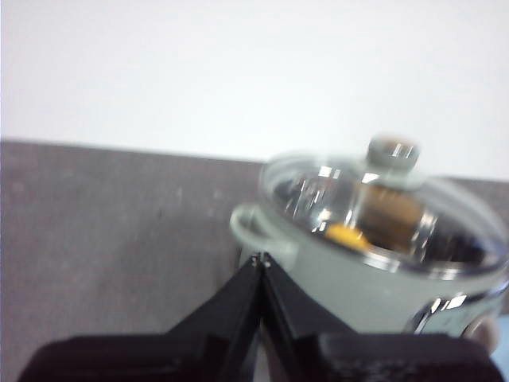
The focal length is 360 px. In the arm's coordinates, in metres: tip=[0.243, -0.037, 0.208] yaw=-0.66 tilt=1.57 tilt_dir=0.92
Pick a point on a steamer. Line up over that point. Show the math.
Steamer: at (374, 286)
Spot straight below the gripper: below the image
Error right in the image ≈ 0.094 m
Error up in the image ≈ 0.105 m
Image right, in the arm's axes = (cos(yaw), sin(yaw)) = (cos(-0.66), sin(-0.66)) = (0.790, -0.613)
Image up, in the arm's axes = (-sin(yaw), cos(yaw)) = (0.613, 0.790)
Move = error right * image right + error up * image up = 0.094 * (0.790, -0.613) + 0.105 * (0.613, 0.790) = (0.139, 0.025) m
Target = tip + move = (0.243, -0.037) + (0.139, 0.025) = (0.382, -0.012) m
Length of the move = sqrt(0.139^2 + 0.025^2) = 0.141 m
Lined up to begin with (within 0.02 m)? 0.141 >= 0.02, so no
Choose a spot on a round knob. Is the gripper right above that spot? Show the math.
Round knob: at (393, 150)
Spot straight below the gripper: below the image
Error right in the image ≈ 0.119 m
Error up in the image ≈ 0.205 m
Image right, in the arm's axes = (cos(yaw), sin(yaw)) = (cos(-0.66), sin(-0.66)) = (0.790, -0.613)
Image up, in the arm's axes = (-sin(yaw), cos(yaw)) = (0.613, 0.790)
Move = error right * image right + error up * image up = 0.119 * (0.790, -0.613) + 0.205 * (0.613, 0.790) = (0.220, 0.089) m
Target = tip + move = (0.243, -0.037) + (0.220, 0.089) = (0.463, 0.052) m
Length of the move = sqrt(0.220^2 + 0.089^2) = 0.237 m
Lined up (within 0.02 m)? 0.237 >= 0.02, so no
